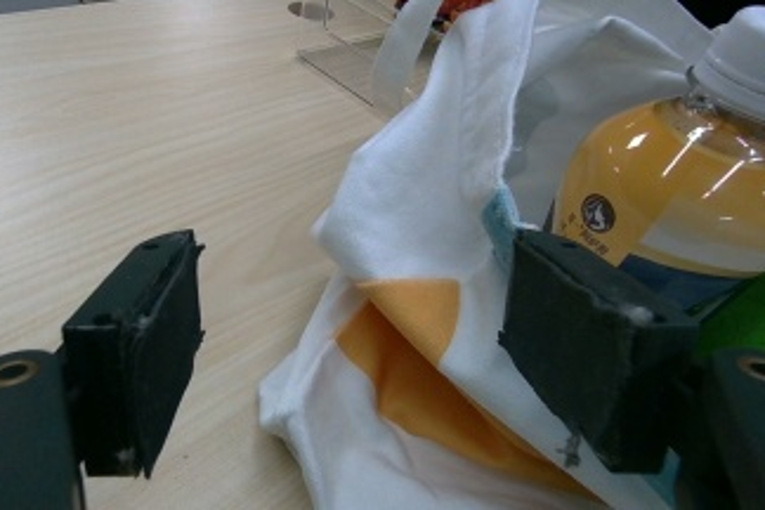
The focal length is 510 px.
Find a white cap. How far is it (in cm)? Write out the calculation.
Location: (754, 69)
Opposite edges: (753, 8), (753, 116)
Apparent size = 116 − 8 = 108 px
Physical size ≈ 2.6 cm
Distance = focal length × physical size / apparent size = 510 × 2.6 / 108 = 12.3 cm
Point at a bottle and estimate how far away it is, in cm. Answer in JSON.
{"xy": [681, 199], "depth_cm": 13.2}
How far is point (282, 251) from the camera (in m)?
0.276
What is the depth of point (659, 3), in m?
0.256
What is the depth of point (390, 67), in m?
0.254
